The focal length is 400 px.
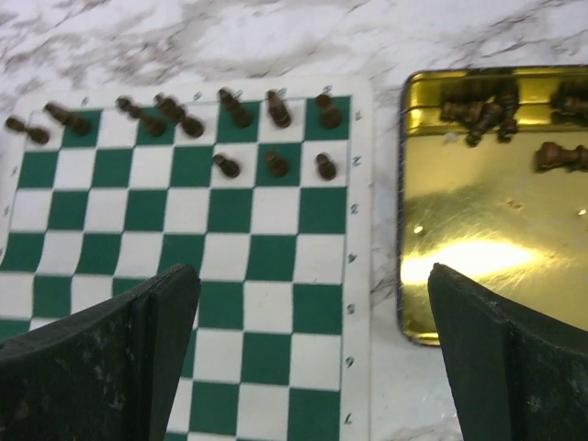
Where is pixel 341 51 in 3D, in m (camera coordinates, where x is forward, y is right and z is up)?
(0.325, 0.039, 0.138)

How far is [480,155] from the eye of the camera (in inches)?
11.00

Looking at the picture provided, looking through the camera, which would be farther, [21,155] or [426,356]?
[21,155]

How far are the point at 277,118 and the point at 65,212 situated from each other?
0.666ft

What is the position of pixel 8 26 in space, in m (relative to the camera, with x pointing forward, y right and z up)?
(0.418, -0.283, 0.194)

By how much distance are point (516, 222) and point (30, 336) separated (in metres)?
0.275

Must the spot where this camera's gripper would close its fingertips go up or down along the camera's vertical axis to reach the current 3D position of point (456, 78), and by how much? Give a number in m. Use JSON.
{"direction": "up", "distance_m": 0.111}

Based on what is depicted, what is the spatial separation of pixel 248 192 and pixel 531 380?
0.874ft

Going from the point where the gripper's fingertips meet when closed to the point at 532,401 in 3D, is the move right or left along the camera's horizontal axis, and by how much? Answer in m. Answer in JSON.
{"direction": "right", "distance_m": 0.038}

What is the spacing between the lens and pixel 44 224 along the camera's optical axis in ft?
1.180

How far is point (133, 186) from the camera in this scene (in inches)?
13.61

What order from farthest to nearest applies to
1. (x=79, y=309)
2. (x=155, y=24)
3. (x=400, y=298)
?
(x=155, y=24) → (x=79, y=309) → (x=400, y=298)

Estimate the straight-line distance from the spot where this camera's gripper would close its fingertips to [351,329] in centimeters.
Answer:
14.7

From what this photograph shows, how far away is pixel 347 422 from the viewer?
270 mm

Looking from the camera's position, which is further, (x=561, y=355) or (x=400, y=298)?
(x=400, y=298)

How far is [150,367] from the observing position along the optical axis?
0.112 meters

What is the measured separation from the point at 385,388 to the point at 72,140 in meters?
0.336

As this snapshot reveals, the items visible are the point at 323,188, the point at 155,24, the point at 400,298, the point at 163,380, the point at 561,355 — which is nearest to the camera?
the point at 561,355

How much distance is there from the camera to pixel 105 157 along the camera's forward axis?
35.9 cm

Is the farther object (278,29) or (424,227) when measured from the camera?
(278,29)

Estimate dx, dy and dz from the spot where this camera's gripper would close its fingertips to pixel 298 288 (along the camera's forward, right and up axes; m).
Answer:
(0.146, -0.003, -0.031)

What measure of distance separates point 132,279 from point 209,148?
4.82 inches

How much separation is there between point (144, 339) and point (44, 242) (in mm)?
302

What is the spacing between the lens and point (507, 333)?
3.19 inches

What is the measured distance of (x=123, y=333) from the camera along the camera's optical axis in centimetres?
9.9

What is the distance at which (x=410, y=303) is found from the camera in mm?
271

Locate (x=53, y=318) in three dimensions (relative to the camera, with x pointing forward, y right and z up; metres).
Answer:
(0.339, -0.196, -0.080)
